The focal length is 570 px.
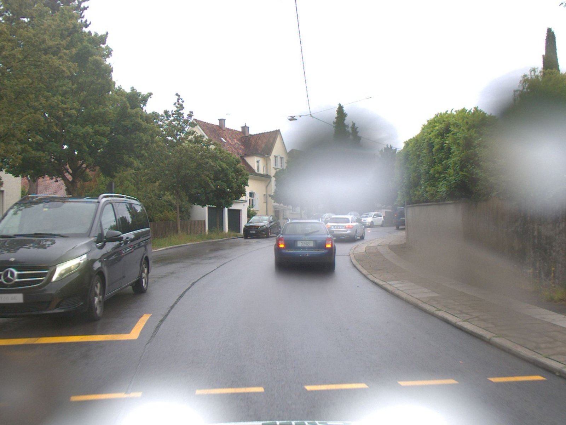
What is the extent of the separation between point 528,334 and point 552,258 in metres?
3.59

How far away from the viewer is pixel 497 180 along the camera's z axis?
37.6ft

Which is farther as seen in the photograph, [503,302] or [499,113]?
[499,113]

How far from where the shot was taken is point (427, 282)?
12.6m

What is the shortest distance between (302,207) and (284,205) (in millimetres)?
7236

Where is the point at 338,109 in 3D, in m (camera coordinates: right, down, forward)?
(6.78, -11.91, 69.46)

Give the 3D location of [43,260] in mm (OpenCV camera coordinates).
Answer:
(-3268, 619, 7770)

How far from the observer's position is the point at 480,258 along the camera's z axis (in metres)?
13.7

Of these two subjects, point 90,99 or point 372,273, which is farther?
point 90,99

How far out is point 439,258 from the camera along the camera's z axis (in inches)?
684

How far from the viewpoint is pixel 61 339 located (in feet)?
23.7

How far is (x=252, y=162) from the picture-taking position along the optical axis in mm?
56950

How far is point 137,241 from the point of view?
10.8m

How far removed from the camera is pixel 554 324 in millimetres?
7741

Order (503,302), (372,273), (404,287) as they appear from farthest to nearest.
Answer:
(372,273), (404,287), (503,302)

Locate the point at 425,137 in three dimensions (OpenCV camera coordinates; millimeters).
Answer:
(4108, -2054, 16500)

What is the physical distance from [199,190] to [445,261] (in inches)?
892

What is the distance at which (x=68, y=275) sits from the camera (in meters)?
7.74

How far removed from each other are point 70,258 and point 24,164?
13148 millimetres

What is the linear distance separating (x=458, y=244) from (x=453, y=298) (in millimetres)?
5171

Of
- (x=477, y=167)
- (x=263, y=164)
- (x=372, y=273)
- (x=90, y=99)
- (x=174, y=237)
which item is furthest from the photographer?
(x=263, y=164)

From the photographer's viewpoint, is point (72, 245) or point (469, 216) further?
point (469, 216)

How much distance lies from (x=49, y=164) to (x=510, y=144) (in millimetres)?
14418
